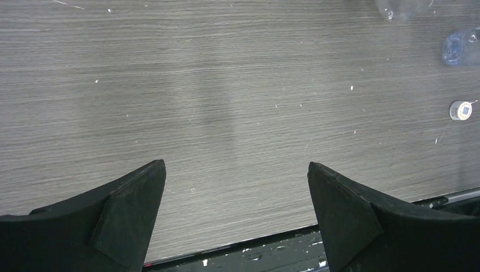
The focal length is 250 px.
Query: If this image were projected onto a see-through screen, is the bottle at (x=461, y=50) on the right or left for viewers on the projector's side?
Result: right
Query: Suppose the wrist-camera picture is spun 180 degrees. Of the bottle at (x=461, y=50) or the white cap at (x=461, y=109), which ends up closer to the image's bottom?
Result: the bottle
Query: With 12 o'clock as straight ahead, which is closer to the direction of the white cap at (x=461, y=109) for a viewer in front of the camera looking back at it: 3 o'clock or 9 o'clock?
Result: 9 o'clock
